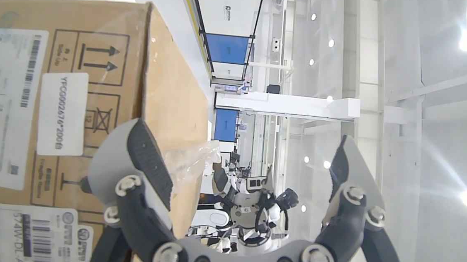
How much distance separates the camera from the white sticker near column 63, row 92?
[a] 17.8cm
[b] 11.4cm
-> b
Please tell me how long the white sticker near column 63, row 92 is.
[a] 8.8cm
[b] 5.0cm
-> b
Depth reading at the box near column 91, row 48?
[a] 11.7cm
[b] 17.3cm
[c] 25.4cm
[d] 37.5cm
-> a
